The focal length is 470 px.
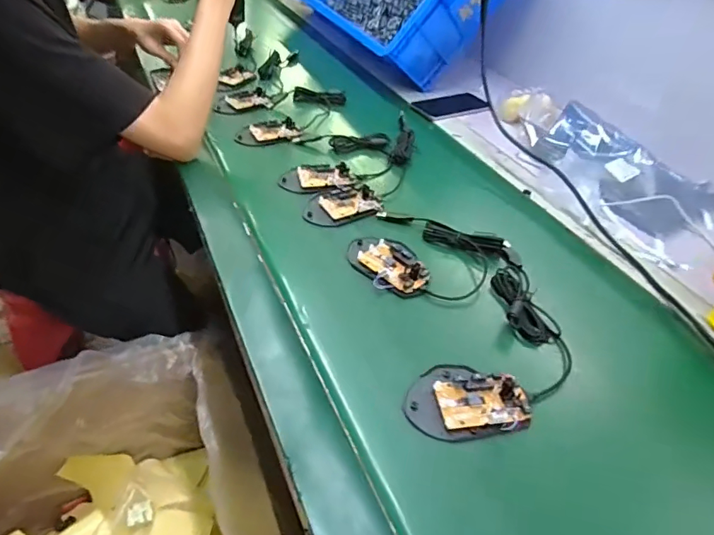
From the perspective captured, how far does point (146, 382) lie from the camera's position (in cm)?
65.0

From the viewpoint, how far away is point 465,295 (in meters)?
0.52

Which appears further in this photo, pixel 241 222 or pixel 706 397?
pixel 241 222

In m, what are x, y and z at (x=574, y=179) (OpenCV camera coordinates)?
(0.301, -0.122, 0.653)

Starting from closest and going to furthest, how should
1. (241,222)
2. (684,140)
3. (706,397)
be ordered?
(706,397), (241,222), (684,140)

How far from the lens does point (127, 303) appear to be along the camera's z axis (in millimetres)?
847

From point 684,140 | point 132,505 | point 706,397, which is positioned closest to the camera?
point 706,397

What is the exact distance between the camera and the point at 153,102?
63.4 cm

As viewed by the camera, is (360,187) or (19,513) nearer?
(360,187)

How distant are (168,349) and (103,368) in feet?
0.28

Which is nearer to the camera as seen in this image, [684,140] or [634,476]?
[634,476]

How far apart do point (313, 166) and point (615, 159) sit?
0.49 m

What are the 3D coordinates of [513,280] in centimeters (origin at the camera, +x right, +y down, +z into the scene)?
(17.4, 1.4, 52.4)

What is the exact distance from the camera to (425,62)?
3.018 feet

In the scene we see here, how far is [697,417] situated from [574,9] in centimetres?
81.4

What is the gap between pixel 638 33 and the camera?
2.942 feet

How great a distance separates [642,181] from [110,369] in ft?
2.73

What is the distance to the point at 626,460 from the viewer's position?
0.51m

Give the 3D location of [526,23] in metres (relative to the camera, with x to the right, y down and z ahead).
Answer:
(0.354, -0.510, 0.988)

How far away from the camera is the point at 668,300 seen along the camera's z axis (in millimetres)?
540

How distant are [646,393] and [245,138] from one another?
0.64 m

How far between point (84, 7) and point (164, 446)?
1487 millimetres

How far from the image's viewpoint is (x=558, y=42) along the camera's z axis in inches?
38.51
